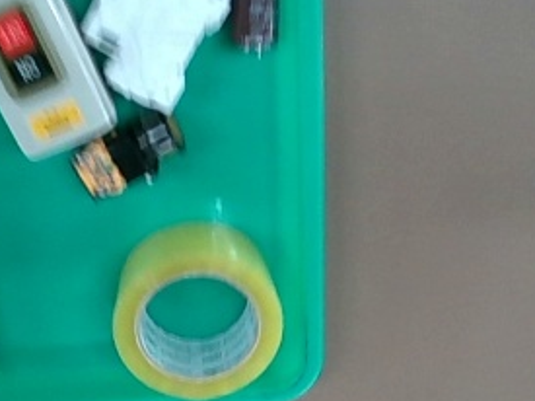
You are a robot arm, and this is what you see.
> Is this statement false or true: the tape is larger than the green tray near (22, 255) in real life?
False.
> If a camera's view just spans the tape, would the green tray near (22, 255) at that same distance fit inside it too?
No.
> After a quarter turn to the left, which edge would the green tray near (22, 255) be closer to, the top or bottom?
Bottom.
